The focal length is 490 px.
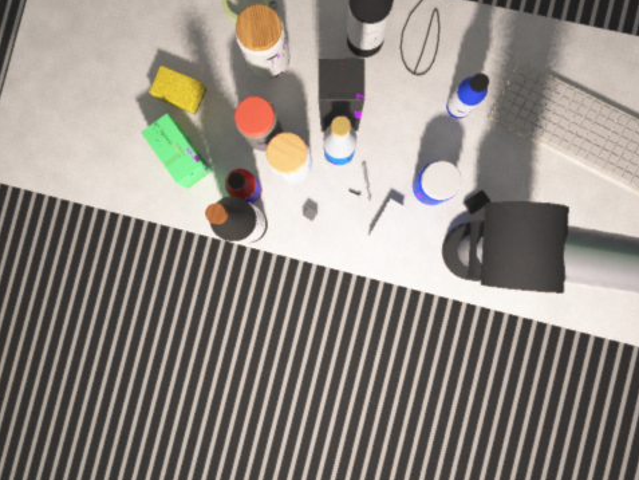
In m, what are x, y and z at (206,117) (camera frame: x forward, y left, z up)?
(1.018, 0.236, 0.256)

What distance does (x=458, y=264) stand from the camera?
96.4 centimetres

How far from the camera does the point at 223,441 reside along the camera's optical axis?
5.878 feet

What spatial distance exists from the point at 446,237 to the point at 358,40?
41.6cm

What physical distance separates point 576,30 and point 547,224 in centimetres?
67.6

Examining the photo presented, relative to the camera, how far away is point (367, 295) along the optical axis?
1791 millimetres

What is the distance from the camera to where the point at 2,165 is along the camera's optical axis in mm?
1027

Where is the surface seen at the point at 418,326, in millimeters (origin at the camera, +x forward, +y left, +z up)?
(1785, -351, -308)

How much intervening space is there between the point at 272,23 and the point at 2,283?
5.161ft

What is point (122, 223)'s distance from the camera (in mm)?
1820

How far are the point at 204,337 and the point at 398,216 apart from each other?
1.08 m

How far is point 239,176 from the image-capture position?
88.3 cm

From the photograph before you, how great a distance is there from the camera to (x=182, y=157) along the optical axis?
0.94 metres

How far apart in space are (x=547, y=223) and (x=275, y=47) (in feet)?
1.89

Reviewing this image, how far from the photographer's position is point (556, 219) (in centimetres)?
53.9

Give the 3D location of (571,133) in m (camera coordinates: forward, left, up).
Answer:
(0.982, -0.490, 0.208)

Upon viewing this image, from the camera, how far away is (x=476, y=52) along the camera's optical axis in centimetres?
100.8
